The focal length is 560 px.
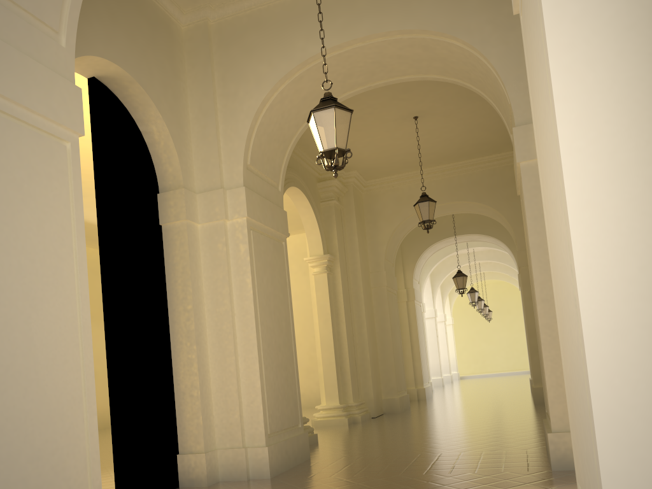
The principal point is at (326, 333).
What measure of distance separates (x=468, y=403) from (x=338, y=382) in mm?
4734

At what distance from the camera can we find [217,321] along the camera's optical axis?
7702 millimetres

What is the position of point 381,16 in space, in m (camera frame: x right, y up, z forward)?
(0.72, 4.08, 7.16)

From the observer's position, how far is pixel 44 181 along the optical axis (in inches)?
172

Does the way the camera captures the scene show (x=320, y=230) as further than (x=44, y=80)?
Yes

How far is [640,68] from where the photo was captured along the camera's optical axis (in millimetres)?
2126

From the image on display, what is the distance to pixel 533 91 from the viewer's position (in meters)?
3.24

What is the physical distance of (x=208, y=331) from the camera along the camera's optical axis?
774 centimetres

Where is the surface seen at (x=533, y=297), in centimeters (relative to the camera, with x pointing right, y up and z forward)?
(265, 46, 712)

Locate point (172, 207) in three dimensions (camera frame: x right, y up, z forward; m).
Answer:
(-2.08, 1.72, 7.59)

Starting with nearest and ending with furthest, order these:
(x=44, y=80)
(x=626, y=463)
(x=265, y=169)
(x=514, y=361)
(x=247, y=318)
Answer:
(x=626, y=463) < (x=44, y=80) < (x=247, y=318) < (x=265, y=169) < (x=514, y=361)

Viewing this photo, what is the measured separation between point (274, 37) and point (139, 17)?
1.77 metres

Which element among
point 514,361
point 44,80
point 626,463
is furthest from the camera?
point 514,361

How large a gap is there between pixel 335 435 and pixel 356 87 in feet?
21.7

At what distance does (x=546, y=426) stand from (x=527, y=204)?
272 cm

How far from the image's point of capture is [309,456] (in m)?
8.81

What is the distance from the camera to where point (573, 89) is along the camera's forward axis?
7.22ft

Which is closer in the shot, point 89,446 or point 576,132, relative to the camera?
point 576,132

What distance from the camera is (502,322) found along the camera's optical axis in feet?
132

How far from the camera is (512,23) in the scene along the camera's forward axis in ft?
21.7

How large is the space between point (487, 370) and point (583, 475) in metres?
39.0

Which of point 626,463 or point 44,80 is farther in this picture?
point 44,80

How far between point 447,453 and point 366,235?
29.8 ft
